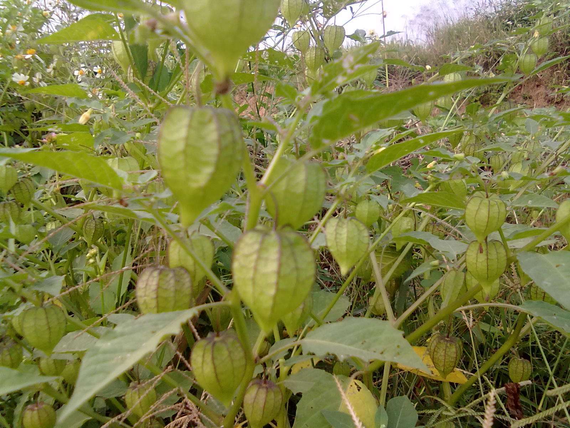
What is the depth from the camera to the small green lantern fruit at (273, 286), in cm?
13.0
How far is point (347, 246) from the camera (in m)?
0.206
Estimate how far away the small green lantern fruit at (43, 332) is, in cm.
21.4
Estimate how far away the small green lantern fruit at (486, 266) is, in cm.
21.6
